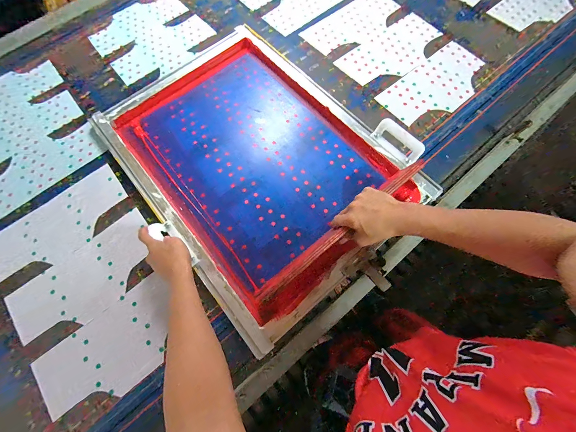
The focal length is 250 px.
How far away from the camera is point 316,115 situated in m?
0.679

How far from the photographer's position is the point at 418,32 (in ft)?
2.569

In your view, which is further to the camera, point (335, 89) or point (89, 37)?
point (89, 37)

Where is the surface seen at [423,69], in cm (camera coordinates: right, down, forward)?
(38.9, -42.2, 73.1)

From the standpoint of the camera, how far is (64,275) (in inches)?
22.93

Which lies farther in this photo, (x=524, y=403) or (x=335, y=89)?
(x=335, y=89)

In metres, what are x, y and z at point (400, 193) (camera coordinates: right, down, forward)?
(0.254, -0.051, 0.576)

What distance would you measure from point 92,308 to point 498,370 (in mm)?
695

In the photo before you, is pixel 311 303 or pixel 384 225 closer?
pixel 384 225

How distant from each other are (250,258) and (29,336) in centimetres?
48.6

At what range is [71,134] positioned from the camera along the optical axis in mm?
718

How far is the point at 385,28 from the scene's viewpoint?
0.798 m

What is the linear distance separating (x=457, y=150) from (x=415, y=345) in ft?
1.658

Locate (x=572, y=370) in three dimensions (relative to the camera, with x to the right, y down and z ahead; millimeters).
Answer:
(224, 121, 200)

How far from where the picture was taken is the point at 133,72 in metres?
0.794

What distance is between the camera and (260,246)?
0.582m

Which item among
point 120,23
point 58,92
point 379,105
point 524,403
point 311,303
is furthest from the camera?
point 120,23

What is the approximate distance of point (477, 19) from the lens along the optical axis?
30.86 inches

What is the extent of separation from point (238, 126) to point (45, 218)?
53.4cm

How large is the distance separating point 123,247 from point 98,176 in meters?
0.220

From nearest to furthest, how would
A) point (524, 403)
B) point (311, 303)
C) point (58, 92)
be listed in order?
point (524, 403) → point (311, 303) → point (58, 92)

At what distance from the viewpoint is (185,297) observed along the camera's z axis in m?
0.425

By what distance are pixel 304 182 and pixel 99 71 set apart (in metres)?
0.766
